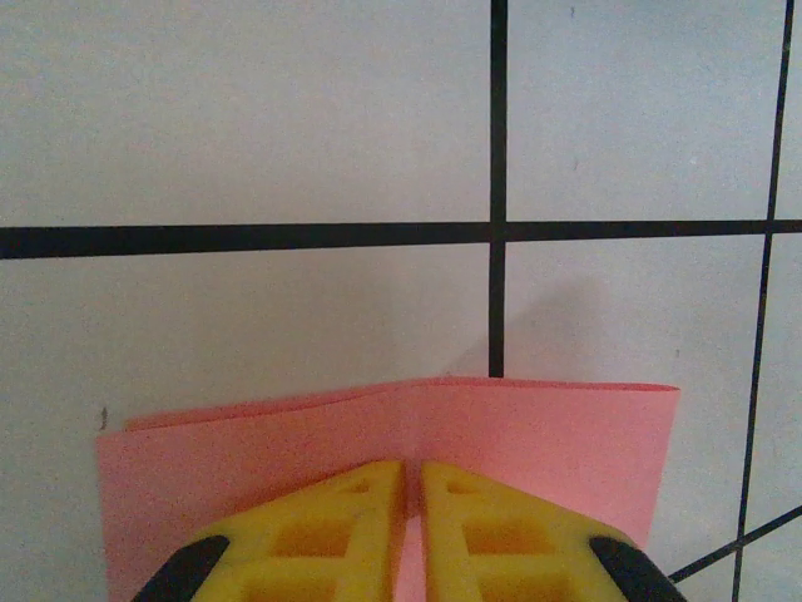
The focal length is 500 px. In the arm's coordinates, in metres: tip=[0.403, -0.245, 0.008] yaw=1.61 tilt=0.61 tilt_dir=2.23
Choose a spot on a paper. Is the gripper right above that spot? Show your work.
Paper: pixel (550, 439)
Going straight down, the gripper lands at: (405, 484)
Error right in the picture: about 0.032 m
Error up in the picture: about 0.004 m
Picture right, in the arm's axes = (cos(yaw), sin(yaw)) = (cos(1.61), sin(1.61)) = (-0.039, 0.999)
Picture up, in the arm's axes = (-sin(yaw), cos(yaw)) = (-0.999, -0.039)
Move = error right * picture right + error up * picture up = 0.032 * (-0.039, 0.999) + 0.004 * (-0.999, -0.039) = (-0.005, 0.032) m
Target = tip + move = (0.403, -0.245) + (-0.005, 0.032) = (0.398, -0.213) m
Length of the move = sqrt((-0.005)^2 + 0.032^2) = 0.032 m
Lined up (within 0.02 m)? 0.032 >= 0.02, so no
